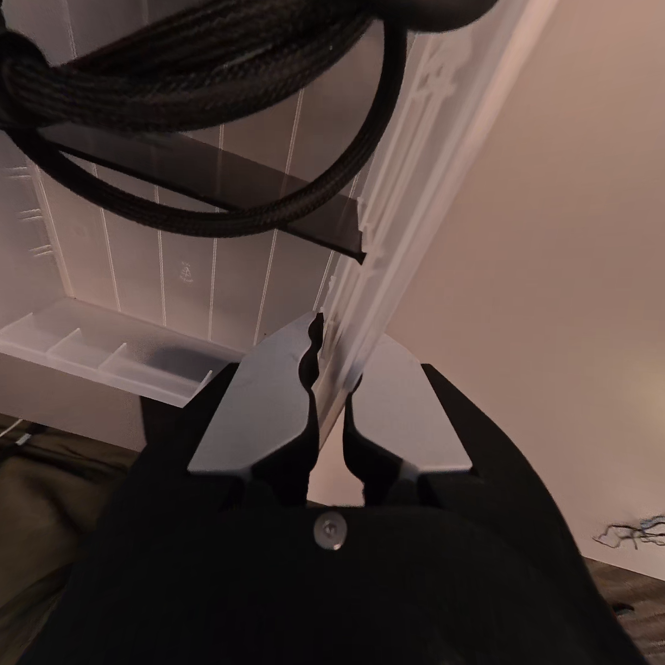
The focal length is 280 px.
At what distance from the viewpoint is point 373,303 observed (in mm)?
83

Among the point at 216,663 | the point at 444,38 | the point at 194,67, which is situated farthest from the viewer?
the point at 444,38

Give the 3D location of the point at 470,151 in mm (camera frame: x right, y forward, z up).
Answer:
(31, 64, 41)

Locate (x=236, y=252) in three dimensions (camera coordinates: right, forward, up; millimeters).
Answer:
(-59, 177, 50)

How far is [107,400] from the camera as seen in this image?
289mm

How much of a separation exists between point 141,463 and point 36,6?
20.3 cm

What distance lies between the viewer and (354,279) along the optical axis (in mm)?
109

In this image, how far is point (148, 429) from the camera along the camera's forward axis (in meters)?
0.277

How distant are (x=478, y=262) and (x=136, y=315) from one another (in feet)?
0.791

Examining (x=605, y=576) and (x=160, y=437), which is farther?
(x=605, y=576)

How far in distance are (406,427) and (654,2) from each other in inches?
6.86

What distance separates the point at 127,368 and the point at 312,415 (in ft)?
0.583

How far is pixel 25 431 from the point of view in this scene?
0.388 metres

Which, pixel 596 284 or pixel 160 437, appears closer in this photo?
pixel 160 437

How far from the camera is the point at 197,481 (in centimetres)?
6.2

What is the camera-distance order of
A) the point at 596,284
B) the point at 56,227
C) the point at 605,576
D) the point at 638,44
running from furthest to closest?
the point at 605,576
the point at 56,227
the point at 596,284
the point at 638,44

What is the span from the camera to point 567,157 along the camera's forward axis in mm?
130

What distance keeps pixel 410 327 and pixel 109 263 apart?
20.9 cm

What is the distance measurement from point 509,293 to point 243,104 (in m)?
0.169

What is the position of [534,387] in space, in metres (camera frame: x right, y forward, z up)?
(0.152, 0.211, -0.041)

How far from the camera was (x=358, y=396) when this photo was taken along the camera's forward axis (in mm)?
83

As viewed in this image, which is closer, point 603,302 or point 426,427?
point 426,427

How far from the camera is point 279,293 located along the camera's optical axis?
0.189 m
